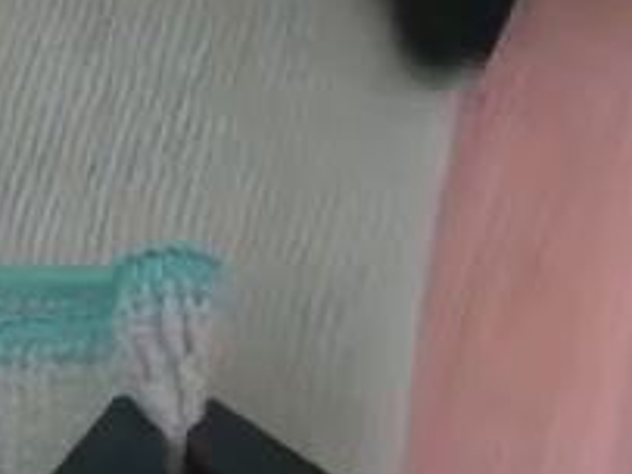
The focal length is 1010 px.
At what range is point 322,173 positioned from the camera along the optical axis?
16.0cm

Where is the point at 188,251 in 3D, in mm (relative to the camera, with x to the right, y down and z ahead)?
(-19, 2, 148)

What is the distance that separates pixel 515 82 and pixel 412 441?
2.42 inches

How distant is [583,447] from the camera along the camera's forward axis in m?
0.15

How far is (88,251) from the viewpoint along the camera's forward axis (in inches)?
5.75

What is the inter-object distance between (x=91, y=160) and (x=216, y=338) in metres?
0.03

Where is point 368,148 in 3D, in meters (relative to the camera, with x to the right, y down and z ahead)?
(0.007, -0.014, 0.164)

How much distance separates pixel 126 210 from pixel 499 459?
64 mm

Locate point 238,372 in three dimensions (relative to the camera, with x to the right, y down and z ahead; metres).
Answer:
(-0.012, 0.019, 0.145)

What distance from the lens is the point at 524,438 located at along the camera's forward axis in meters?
0.15

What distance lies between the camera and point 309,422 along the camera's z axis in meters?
0.14

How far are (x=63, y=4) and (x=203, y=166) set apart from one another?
0.04 metres

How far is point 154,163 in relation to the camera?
153 millimetres

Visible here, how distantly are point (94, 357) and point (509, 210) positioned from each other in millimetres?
68

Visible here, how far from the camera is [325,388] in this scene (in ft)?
0.48

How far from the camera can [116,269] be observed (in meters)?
0.14

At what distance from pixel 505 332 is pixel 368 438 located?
27 millimetres

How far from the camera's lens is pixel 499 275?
6.36 inches
